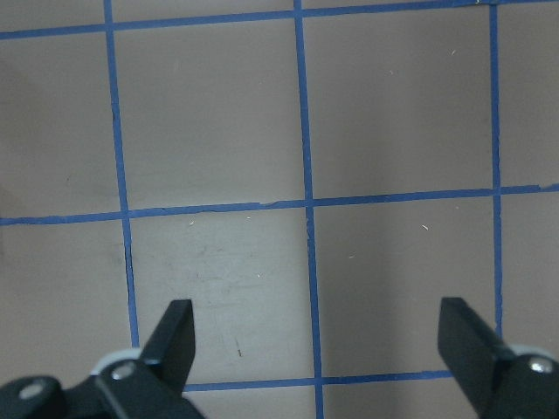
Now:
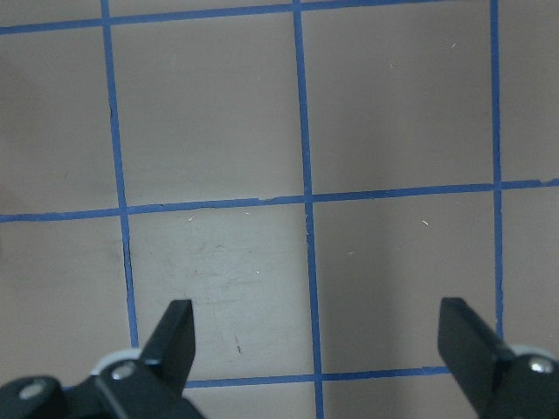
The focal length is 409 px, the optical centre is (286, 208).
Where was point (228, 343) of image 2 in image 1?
[228, 347]
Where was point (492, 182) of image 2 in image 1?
[491, 187]
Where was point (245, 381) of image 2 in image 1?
[246, 384]
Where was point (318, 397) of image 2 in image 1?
[318, 401]
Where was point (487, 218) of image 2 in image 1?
[487, 223]
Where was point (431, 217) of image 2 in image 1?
[430, 222]
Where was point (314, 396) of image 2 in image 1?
[315, 400]
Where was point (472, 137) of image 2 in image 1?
[471, 142]
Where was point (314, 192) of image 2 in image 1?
[314, 196]
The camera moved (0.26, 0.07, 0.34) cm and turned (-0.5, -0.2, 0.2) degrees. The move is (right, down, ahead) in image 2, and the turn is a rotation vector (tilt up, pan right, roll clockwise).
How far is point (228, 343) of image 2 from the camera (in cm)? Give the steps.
Same point in image 1: (228, 347)
Lens distortion: small
With the camera's turn undone = (228, 347) rotated by (0.5, 0.2, -0.2) degrees = (230, 343)
Disparity in x = 230 - 228 = 2 px, too small to triangulate
Depth: about 54.3 cm
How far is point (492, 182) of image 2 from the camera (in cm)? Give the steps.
Same point in image 1: (491, 187)
Lens distortion: small
With the camera's turn undone = (491, 187) rotated by (0.5, 0.2, -0.2) degrees = (493, 183)
Disparity in x = 493 - 492 = 1 px, too small to triangulate
Depth: about 51.9 cm
